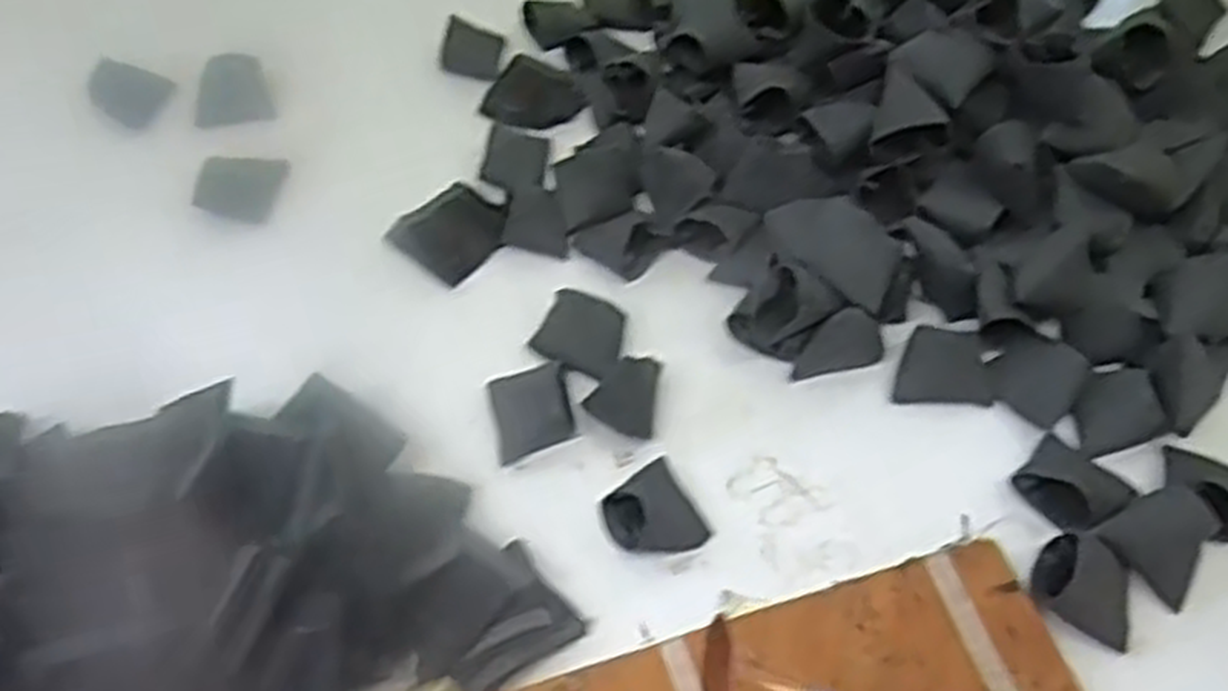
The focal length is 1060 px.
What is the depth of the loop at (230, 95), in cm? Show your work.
Opposite edges: (196, 109), (275, 109)
Real span ≈ 4.4 cm
Apparent span = 275 − 196 = 79 px
Depth = focal length × real span ÷ apparent span = 1060 × 4.4 ÷ 79 = 59.0 cm
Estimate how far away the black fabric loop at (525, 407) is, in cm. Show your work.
Opposite edges: (522, 370), (538, 452)
Real span ≈ 3.6 cm
Apparent span = √((538 − 522)² + (452 − 370)²) = 84 px
Depth = focal length × real span ÷ apparent span = 1060 × 3.6 ÷ 84 = 45.4 cm
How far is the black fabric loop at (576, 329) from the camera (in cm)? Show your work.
Opposite edges: (544, 319), (620, 354)
Real span ≈ 3.8 cm
Apparent span = √((620 − 544)² + (354 − 319)²) = 84 px
Depth = focal length × real span ÷ apparent span = 1060 × 3.8 ÷ 84 = 48.0 cm
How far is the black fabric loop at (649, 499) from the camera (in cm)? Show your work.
Opposite edges: (642, 466), (695, 549)
Real span ≈ 4.0 cm
Apparent span = √((695 − 642)² + (549 − 466)²) = 98 px
Depth = focal length × real span ÷ apparent span = 1060 × 4.0 ÷ 98 = 43.3 cm
